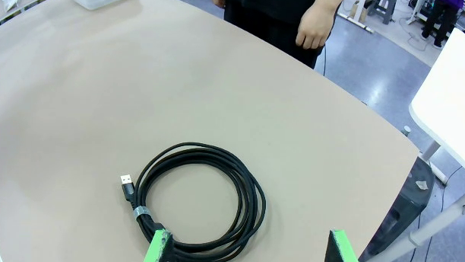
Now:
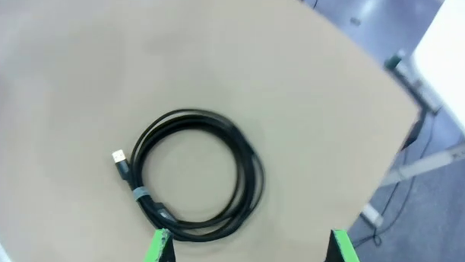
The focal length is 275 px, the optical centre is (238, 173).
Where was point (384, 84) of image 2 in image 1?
[382, 130]
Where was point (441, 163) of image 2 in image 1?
[452, 217]
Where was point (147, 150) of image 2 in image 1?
[153, 178]
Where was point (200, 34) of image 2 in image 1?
[210, 88]
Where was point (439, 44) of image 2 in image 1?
[433, 96]
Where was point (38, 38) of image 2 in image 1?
[66, 80]
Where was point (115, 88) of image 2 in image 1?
[130, 126]
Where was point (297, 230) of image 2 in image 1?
[302, 261]
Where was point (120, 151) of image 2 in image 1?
[128, 176]
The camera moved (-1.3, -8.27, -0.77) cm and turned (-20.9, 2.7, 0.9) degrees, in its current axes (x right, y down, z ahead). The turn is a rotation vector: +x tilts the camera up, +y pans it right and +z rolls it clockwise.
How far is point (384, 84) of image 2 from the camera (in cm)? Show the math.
Same point in image 1: (382, 130)
Lens distortion: too large to triangulate
Depth ~ 38.8 cm
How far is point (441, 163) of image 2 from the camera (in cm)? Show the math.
Same point in image 1: (452, 217)
Lens distortion: too large to triangulate
Depth ~ 64.5 cm
